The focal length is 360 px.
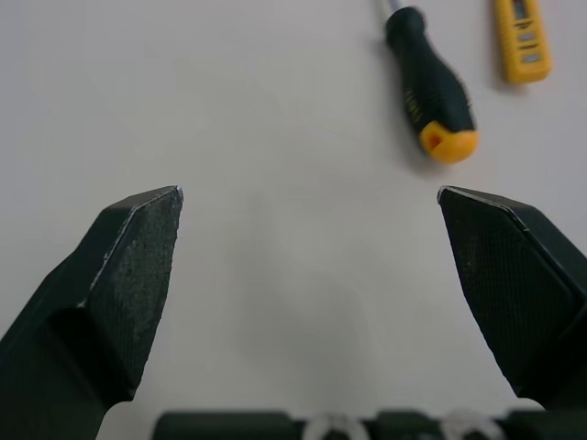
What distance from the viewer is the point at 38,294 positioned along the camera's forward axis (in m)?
0.056

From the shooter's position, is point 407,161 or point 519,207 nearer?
point 519,207

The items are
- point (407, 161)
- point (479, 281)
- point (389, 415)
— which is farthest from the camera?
point (407, 161)

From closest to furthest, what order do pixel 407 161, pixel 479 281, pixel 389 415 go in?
1. pixel 389 415
2. pixel 479 281
3. pixel 407 161

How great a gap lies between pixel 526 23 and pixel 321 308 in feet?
0.600

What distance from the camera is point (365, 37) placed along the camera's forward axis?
18.9 cm

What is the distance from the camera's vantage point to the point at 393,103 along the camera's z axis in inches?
6.74

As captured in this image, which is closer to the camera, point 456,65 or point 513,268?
point 513,268

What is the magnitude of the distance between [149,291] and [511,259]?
7.2 centimetres

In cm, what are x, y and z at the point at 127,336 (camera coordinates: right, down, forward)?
(-3.0, 2.1, 6.5)

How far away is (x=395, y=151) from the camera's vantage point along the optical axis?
16.0cm

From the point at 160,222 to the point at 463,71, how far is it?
16.7 centimetres

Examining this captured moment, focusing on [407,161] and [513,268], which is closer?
[513,268]

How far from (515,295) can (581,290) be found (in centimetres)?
1.3

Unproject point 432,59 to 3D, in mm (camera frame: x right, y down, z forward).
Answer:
(66, -75, 168)

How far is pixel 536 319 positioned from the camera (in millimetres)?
62

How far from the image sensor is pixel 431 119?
15.7cm

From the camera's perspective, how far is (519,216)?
0.068 metres

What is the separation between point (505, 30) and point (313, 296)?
0.174 metres

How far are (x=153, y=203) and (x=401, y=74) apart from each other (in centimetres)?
14.6

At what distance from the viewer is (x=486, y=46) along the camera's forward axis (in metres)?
0.183

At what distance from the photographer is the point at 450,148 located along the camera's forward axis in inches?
5.96

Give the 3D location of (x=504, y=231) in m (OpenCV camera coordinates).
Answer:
(0.041, 0.002, 0.069)
